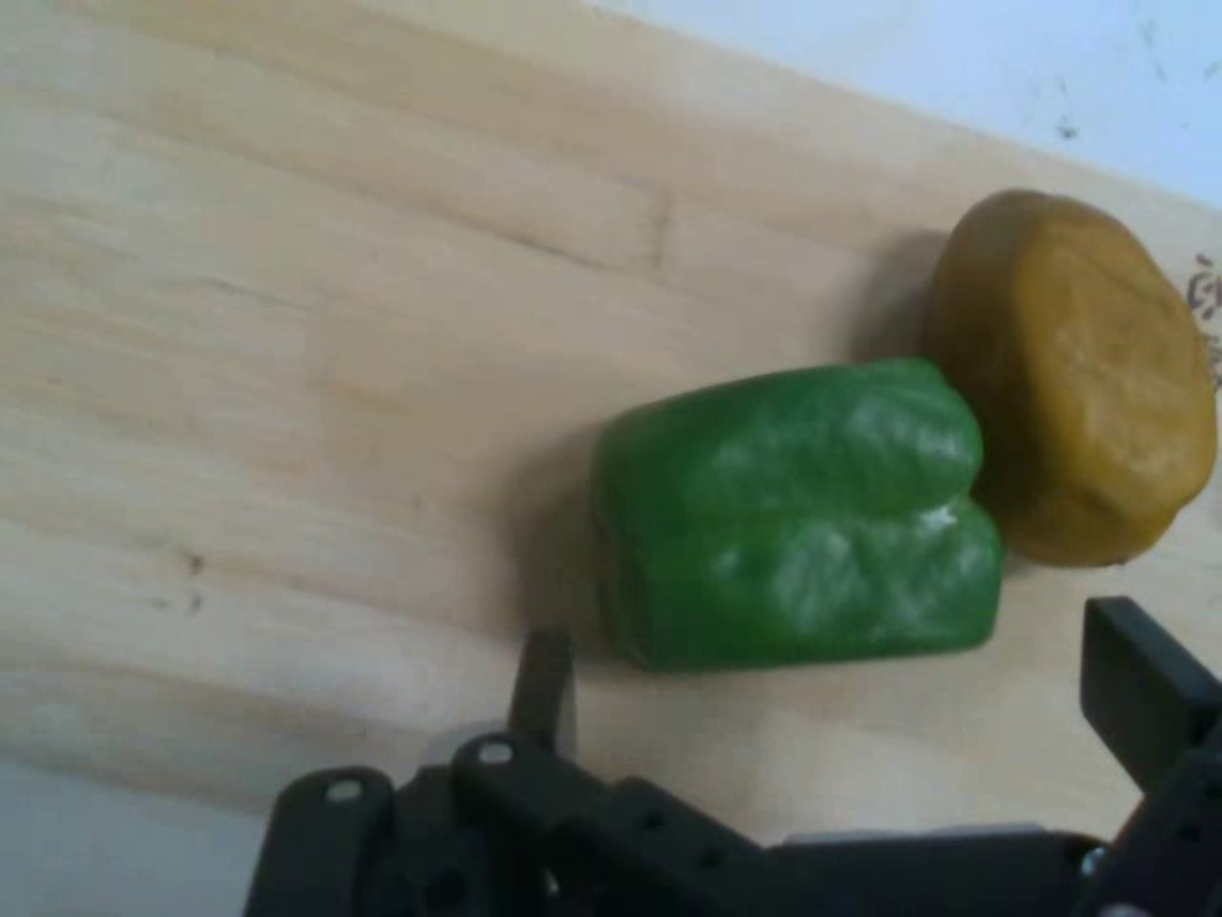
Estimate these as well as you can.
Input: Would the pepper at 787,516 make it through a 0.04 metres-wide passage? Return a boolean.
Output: False
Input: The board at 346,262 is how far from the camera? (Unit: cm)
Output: 27.1 centimetres.
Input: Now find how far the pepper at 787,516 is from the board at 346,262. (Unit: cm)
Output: 12.2 centimetres.
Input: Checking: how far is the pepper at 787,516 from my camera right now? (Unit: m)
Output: 0.224 metres.
